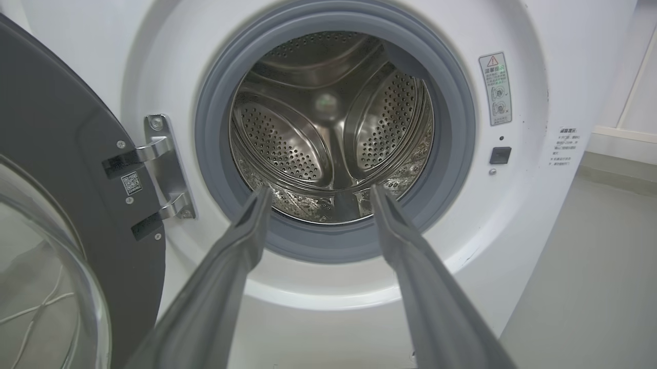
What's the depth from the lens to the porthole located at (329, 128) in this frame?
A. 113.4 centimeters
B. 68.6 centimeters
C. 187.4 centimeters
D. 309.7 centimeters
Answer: B.
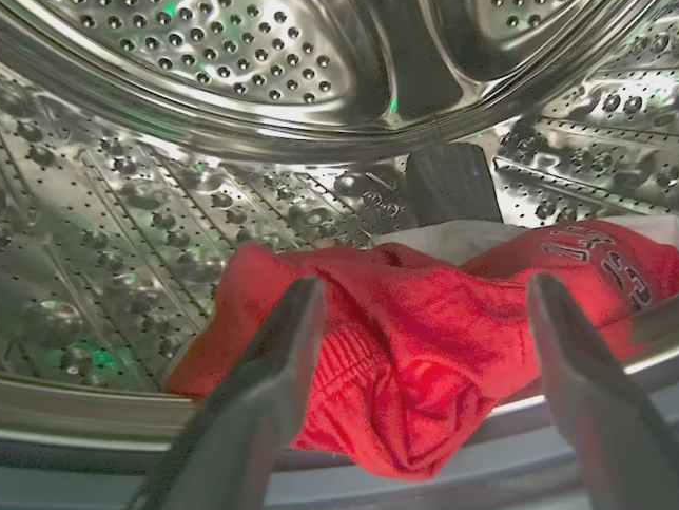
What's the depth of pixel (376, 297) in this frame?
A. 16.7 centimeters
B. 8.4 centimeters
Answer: A.
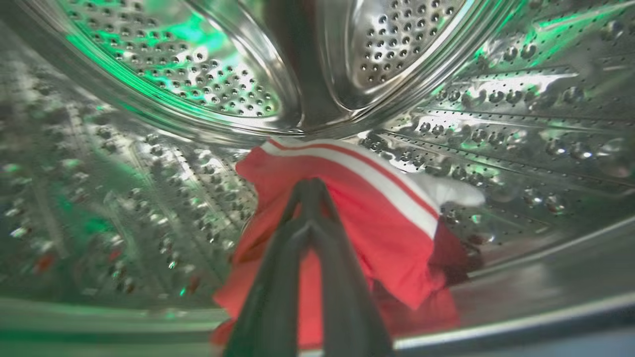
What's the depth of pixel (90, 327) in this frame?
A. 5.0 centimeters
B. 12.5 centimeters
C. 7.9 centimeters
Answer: B.
